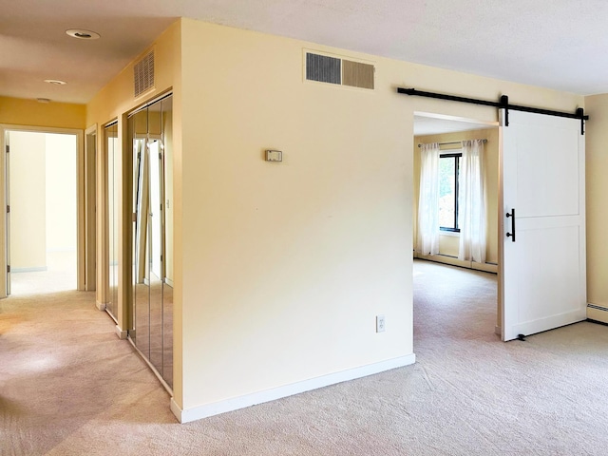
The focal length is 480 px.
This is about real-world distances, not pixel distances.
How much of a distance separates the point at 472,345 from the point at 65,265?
7207 millimetres

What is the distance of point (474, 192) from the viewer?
823cm

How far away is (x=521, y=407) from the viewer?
3072mm

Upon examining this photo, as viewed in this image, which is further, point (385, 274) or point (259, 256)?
point (385, 274)

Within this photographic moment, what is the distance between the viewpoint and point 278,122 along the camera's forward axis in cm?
314

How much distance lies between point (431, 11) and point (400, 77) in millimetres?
1000

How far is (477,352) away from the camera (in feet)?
13.4

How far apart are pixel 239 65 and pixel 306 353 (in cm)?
196

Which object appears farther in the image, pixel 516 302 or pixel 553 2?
pixel 516 302

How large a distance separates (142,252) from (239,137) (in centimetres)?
149

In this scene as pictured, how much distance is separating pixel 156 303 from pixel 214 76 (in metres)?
1.75

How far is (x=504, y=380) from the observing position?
351 centimetres

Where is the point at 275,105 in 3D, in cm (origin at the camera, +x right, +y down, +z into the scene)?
(-19, -80, 312)

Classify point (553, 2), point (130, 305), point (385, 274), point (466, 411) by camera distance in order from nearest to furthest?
point (553, 2), point (466, 411), point (385, 274), point (130, 305)

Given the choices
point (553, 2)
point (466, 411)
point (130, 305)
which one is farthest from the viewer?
point (130, 305)

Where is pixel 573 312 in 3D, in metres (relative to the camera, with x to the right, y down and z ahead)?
(2.82, 0.88, 5.00)

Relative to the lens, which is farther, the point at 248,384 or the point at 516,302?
the point at 516,302

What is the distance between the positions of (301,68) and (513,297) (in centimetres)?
289

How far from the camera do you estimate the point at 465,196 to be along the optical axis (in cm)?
841

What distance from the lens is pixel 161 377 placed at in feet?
11.3

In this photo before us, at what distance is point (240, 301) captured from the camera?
3.04 m

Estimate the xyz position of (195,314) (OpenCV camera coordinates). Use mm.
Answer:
(-657, 525, 2891)

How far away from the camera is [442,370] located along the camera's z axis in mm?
3695
